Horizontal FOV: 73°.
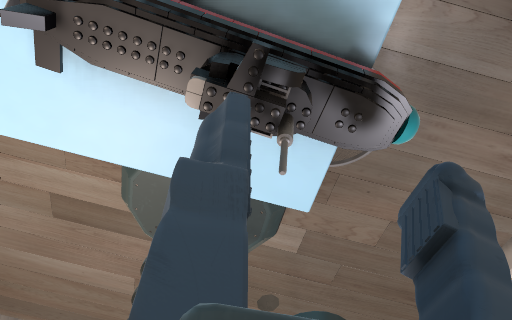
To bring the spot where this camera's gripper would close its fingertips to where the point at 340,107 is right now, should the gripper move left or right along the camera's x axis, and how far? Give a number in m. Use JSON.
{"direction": "right", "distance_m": 0.053}

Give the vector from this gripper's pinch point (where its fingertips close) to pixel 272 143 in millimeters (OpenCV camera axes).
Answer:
(18, 1, 109)

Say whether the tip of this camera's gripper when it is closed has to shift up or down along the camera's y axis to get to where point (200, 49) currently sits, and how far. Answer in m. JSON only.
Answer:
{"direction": "up", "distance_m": 0.046}

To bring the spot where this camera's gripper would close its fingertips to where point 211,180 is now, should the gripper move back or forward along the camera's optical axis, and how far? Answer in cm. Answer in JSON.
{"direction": "back", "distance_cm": 6.2}

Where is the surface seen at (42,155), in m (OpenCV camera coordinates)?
(-0.779, -0.016, 1.255)

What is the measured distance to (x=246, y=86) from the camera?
15.8cm

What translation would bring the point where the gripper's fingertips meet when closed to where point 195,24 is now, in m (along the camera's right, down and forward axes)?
(-0.026, -0.059, 0.033)

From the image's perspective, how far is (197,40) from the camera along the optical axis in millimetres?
181

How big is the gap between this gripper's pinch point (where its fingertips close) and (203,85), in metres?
0.03

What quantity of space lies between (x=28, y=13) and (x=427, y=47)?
954mm

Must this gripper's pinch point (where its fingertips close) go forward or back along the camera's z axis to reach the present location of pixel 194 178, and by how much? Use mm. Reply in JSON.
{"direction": "back", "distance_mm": 63}

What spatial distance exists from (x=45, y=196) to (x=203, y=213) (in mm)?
1537

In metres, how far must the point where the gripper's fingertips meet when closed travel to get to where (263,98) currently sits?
0.02

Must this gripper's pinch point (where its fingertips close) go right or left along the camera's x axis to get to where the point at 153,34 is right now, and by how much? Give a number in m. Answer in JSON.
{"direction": "left", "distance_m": 0.048}

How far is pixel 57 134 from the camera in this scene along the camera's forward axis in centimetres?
27.6

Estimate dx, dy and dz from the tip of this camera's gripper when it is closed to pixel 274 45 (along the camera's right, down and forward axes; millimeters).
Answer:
(16, -50, 41)

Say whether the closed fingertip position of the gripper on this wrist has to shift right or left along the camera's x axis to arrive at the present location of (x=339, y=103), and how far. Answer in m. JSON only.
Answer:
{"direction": "right", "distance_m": 0.052}

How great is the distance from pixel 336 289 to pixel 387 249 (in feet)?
1.03

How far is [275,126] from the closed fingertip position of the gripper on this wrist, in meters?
0.03

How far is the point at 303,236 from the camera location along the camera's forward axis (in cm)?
133.4
